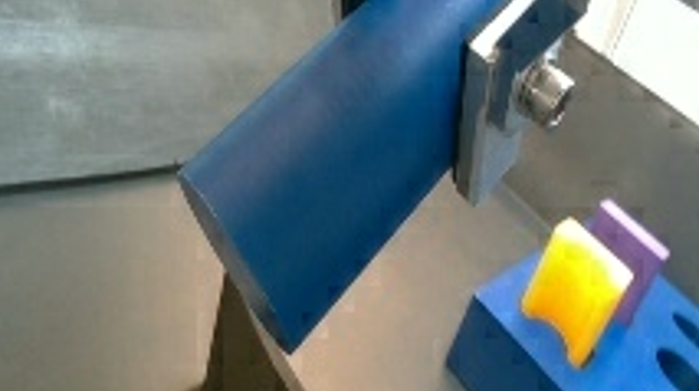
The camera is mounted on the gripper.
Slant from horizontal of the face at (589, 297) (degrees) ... 88°
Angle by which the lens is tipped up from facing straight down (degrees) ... 61°
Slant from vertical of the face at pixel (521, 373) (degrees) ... 2°
